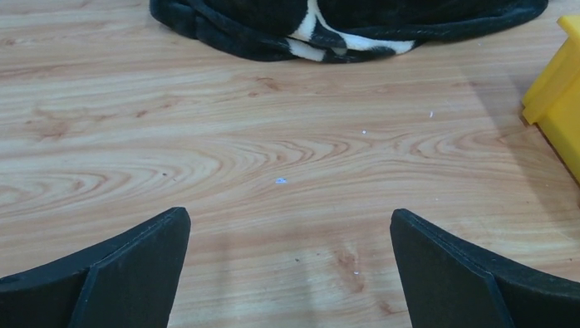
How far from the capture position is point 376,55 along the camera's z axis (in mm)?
343

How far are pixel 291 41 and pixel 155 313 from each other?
0.874ft

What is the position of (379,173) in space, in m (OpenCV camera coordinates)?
(0.067, 0.007, 0.270)

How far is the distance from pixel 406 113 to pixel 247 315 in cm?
20.8

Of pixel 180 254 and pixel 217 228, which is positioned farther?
pixel 217 228

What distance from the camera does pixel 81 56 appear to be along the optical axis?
1.125 ft

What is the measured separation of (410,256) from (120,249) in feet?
0.288

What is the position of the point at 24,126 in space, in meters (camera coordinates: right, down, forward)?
(-0.217, -0.031, 0.290)

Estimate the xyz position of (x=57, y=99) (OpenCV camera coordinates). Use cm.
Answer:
(-20.2, -5.6, 30.9)

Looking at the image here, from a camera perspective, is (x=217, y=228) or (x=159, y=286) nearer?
(x=159, y=286)

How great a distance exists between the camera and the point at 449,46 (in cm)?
36.5

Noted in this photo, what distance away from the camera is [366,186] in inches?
10.32

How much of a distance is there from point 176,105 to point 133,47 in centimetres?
9.7

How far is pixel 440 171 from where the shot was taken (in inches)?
10.70

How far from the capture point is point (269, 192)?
25.8 centimetres

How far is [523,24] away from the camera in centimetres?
39.3

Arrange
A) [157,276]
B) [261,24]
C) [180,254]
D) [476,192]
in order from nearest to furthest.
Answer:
1. [157,276]
2. [180,254]
3. [476,192]
4. [261,24]

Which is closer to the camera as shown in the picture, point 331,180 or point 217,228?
point 217,228

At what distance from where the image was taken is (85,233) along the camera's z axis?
0.235 metres

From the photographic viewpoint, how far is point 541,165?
27.6 cm

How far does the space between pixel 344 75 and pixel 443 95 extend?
9.0 cm

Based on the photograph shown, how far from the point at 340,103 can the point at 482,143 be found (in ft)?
0.393

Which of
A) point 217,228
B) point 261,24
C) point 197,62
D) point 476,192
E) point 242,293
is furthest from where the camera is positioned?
point 197,62
